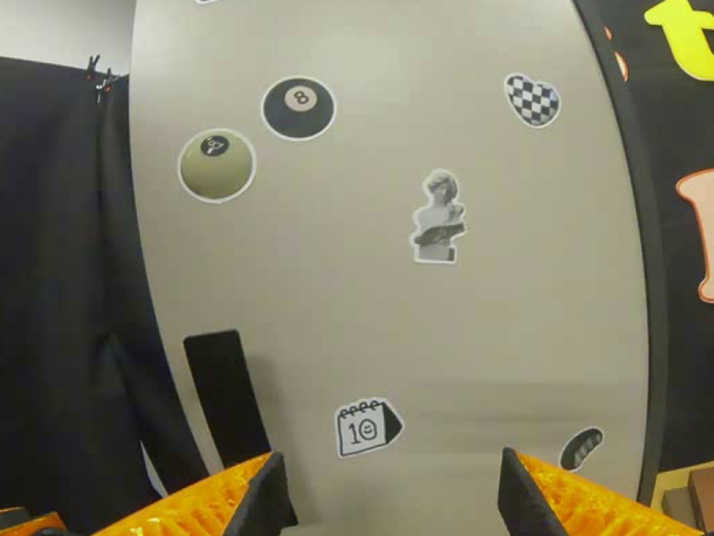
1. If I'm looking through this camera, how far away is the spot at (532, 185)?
289 mm.
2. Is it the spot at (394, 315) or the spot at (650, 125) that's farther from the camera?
The spot at (650, 125).
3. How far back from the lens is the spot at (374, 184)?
282 mm.
